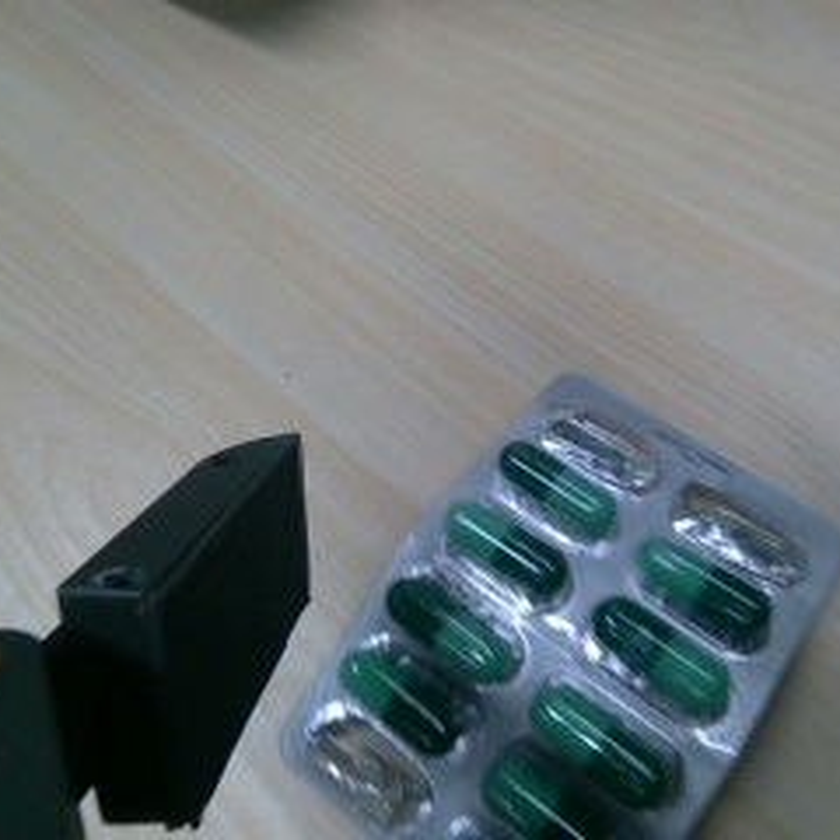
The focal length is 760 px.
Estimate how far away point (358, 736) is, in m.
0.11
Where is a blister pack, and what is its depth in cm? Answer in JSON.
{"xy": [537, 701], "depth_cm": 10.6}
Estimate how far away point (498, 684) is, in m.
0.11
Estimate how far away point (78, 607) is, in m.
0.06
